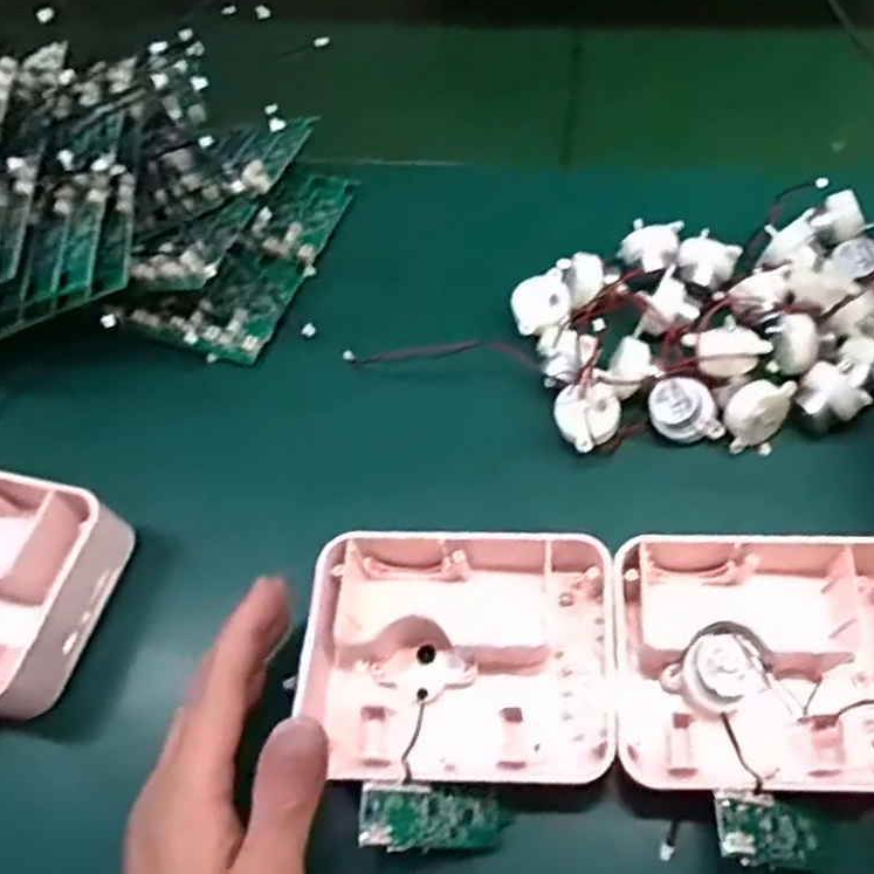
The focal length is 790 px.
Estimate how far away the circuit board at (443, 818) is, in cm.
30.5
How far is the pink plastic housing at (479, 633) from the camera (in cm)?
34.2
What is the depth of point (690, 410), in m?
0.395
